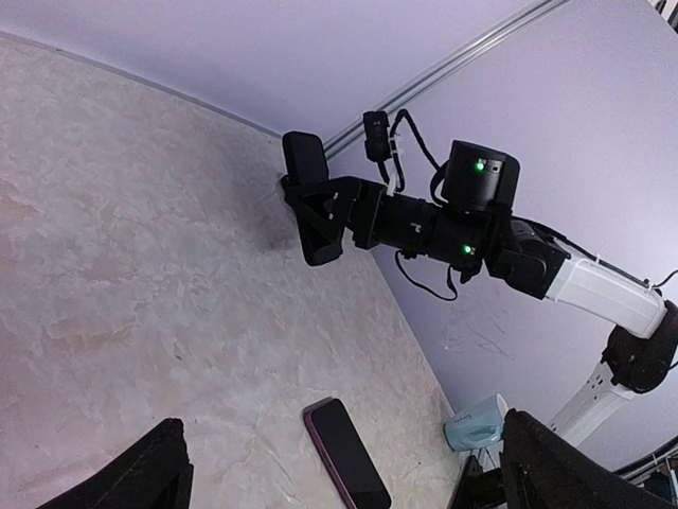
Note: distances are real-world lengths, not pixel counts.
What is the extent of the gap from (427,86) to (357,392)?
2.236 feet

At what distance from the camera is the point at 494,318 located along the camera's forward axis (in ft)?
2.412

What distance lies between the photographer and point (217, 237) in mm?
395

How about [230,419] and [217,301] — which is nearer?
[230,419]

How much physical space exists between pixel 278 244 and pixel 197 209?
0.133 m

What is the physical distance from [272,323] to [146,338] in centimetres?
15.9

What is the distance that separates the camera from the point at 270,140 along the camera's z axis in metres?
0.655

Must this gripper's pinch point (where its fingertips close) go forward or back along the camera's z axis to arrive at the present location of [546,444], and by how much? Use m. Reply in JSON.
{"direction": "back", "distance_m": 0.023}

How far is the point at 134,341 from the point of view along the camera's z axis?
0.244 m

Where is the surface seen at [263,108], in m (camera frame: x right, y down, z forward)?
(-0.144, -0.274, 0.654)

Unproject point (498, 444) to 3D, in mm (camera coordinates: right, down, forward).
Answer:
(368, 440, 742)

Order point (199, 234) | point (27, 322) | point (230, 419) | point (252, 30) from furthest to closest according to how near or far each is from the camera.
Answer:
point (252, 30)
point (199, 234)
point (230, 419)
point (27, 322)

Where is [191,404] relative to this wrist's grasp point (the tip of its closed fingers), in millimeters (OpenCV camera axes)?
(-116, 64, 163)

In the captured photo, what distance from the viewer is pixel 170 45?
1.372ft

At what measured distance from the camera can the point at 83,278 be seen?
231 mm

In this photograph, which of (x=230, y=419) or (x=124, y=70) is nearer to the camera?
(x=230, y=419)

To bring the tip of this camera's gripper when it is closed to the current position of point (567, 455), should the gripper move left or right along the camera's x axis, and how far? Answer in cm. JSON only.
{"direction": "right", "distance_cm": 4.9}

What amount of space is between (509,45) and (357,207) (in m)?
0.682

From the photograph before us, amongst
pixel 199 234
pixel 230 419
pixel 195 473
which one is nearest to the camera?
pixel 195 473

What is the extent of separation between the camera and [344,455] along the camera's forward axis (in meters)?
0.355

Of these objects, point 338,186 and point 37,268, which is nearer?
point 37,268

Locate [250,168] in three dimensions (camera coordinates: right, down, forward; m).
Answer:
(-0.133, -0.130, 0.536)

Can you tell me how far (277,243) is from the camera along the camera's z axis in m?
0.493

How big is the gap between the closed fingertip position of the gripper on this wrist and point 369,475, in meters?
0.333

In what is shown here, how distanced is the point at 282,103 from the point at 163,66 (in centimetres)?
26.4

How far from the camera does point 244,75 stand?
1.800 feet

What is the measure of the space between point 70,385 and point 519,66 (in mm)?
932
